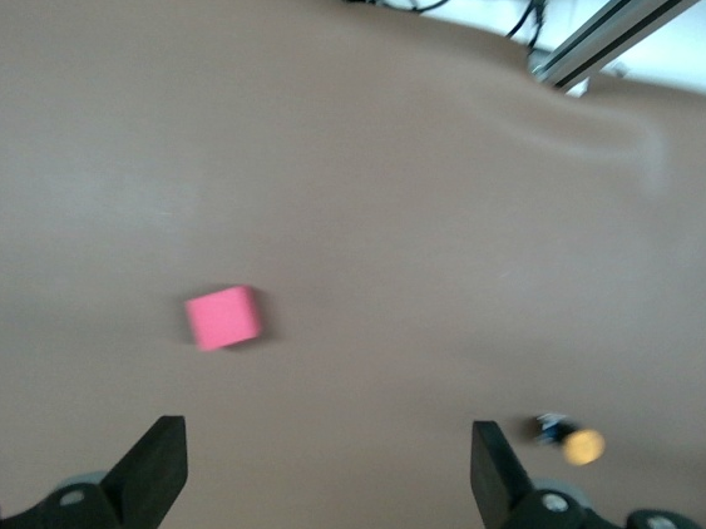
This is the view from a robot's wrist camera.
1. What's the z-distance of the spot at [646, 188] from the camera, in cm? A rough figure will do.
64 centimeters
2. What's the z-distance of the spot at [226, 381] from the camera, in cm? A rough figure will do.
60 centimeters
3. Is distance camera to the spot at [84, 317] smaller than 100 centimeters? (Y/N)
Y
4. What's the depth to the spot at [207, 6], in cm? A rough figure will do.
60 centimeters
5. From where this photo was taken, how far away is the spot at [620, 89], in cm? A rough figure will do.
64 centimeters
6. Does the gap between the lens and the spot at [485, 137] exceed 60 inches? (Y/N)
N
